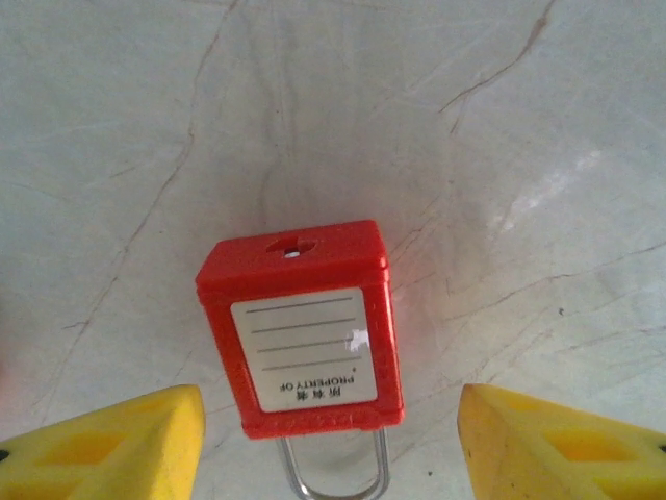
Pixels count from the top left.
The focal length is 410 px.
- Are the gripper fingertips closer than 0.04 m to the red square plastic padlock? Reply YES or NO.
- YES
